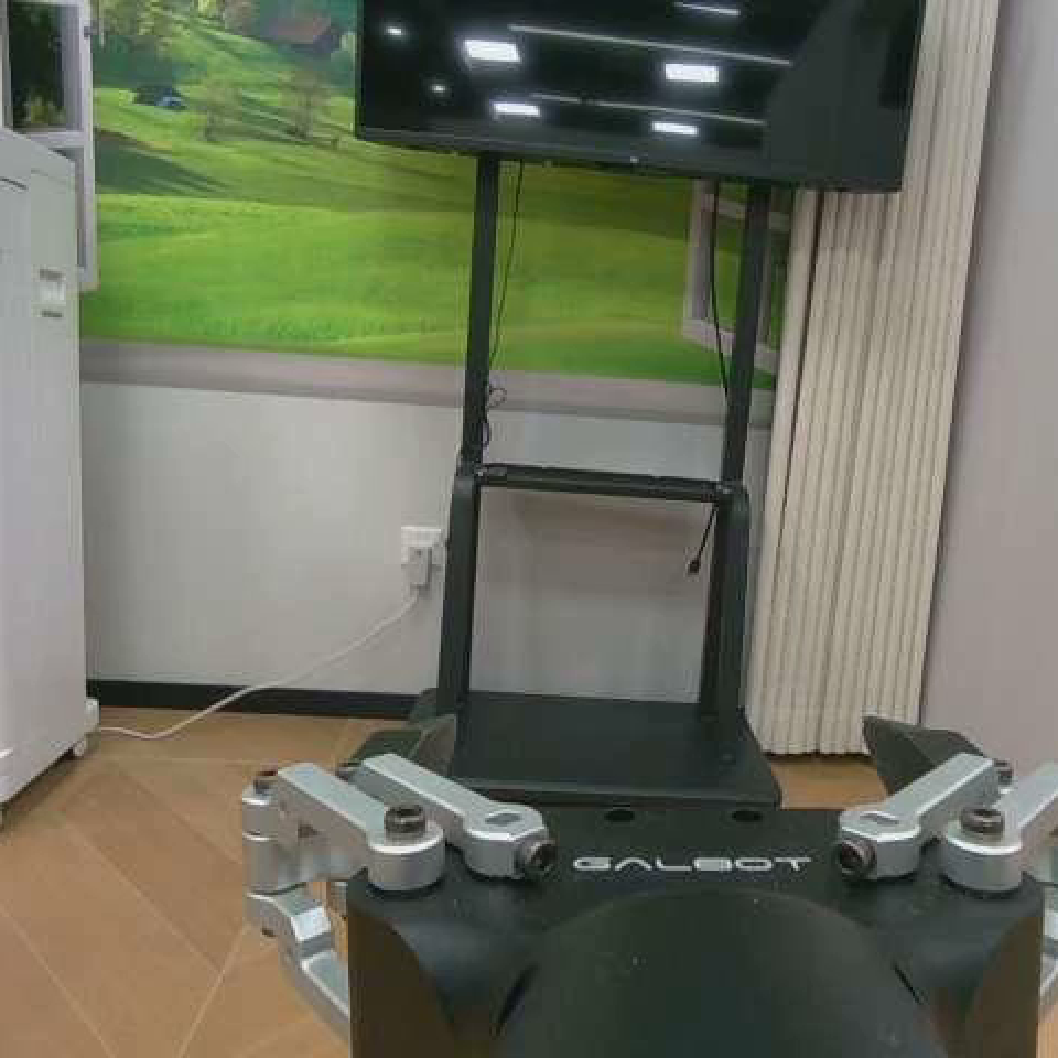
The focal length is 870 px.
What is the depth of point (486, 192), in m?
1.604
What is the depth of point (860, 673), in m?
1.829
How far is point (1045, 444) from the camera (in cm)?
149.2
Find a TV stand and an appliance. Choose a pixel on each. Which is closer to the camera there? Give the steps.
TV stand: at (598, 746), depth ≈ 166.2 cm
Appliance: at (5, 466), depth ≈ 126.8 cm
Depths: 126.8 < 166.2
Closer: appliance
